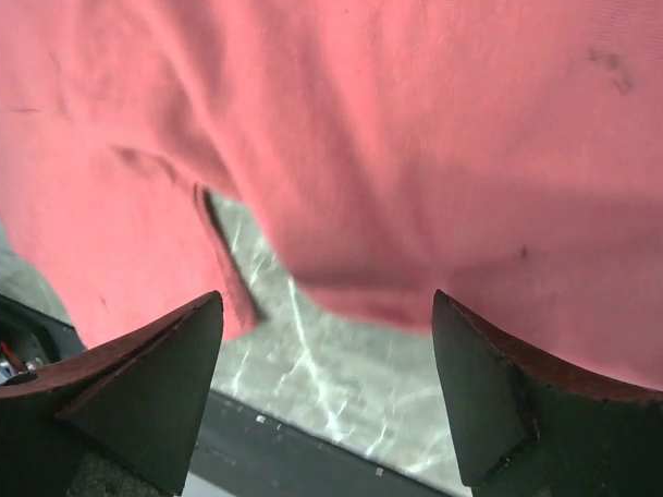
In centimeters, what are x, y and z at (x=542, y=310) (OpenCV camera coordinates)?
(7.1, 2.1, 14.1)

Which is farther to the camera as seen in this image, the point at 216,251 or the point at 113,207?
the point at 113,207

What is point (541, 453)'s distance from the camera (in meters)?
0.066

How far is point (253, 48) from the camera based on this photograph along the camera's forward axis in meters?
0.143

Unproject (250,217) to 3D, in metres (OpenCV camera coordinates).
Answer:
(-0.034, -0.013, 0.182)

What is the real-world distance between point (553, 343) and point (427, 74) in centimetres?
9.9

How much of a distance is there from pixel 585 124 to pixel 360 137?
0.213 feet

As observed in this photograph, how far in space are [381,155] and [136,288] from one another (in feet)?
0.604

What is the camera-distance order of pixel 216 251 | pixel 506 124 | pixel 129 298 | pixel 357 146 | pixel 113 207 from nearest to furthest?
pixel 506 124 → pixel 357 146 → pixel 216 251 → pixel 113 207 → pixel 129 298

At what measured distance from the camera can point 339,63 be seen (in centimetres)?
13.2

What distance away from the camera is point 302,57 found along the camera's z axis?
13.7 centimetres

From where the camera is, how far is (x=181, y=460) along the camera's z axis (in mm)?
113

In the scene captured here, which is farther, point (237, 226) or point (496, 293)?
point (237, 226)

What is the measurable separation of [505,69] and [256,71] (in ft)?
0.266

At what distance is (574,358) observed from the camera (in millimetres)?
144

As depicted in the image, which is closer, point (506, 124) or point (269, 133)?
point (506, 124)

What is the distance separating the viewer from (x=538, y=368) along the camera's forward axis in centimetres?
8.0

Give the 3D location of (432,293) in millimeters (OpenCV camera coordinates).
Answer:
(38, 17, 159)

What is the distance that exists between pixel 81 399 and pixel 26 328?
0.353 metres

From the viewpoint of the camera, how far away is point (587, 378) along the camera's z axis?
0.075 meters

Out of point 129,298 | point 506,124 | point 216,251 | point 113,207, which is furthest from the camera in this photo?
point 129,298

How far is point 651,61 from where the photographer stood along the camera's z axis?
97 millimetres

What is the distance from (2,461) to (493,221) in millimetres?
128
